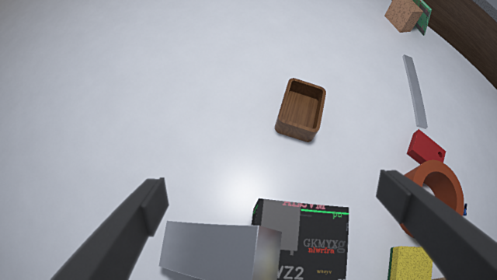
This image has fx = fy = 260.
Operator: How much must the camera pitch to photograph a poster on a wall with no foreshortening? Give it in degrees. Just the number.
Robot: 64
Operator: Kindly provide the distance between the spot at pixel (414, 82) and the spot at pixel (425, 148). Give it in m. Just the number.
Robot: 0.154
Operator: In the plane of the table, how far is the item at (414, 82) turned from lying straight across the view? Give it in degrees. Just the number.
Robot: 79
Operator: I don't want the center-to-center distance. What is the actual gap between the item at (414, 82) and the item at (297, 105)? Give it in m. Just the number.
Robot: 0.190
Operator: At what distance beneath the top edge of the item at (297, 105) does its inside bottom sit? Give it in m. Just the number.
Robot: 0.027
